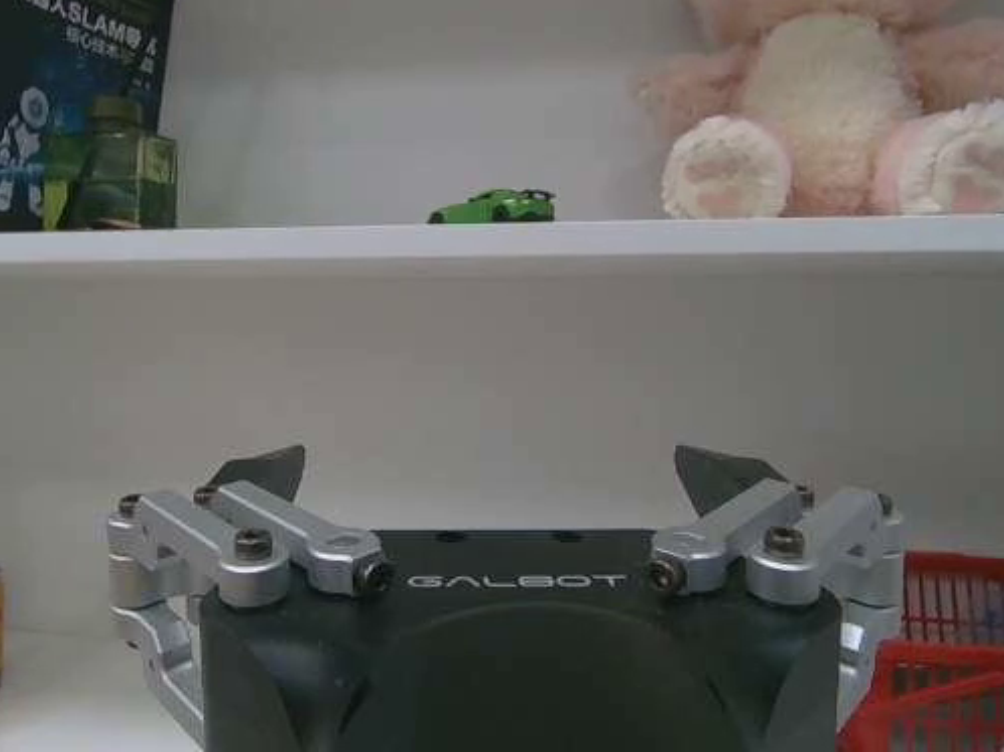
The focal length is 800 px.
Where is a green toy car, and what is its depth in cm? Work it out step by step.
Position in the image: (494, 204)
Edges: (438, 208), (553, 205)
Span in the image = √((553 - 438)² + (208 - 205)²) = 115 px
Real span ≈ 7.1 cm
Distance from the camera = focal length · real span / span in the image = 800 · 7.1 / 115 = 49.4 cm
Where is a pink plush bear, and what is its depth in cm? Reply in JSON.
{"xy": [853, 67], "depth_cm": 49.5}
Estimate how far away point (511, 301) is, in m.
0.66
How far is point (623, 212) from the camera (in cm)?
64.4
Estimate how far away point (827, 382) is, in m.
0.61
